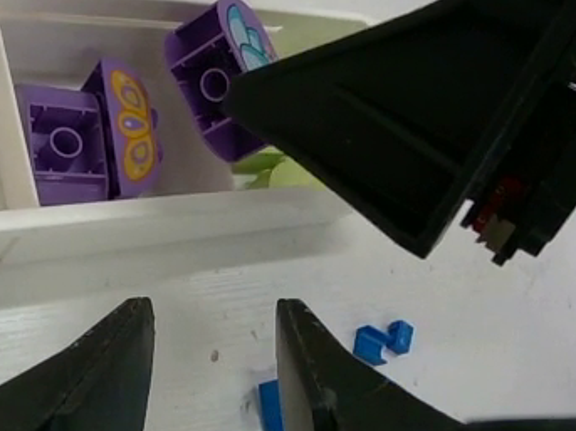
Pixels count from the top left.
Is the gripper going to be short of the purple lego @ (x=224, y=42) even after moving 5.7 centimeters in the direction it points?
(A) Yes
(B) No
A
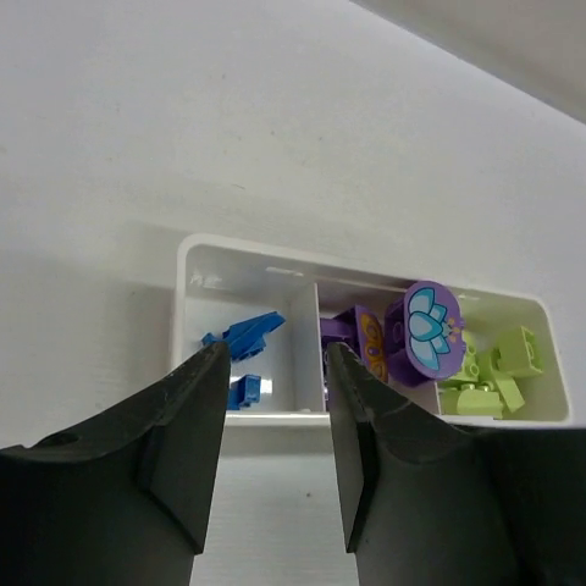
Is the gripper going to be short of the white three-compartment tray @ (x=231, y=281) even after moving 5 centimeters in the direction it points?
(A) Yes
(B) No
A
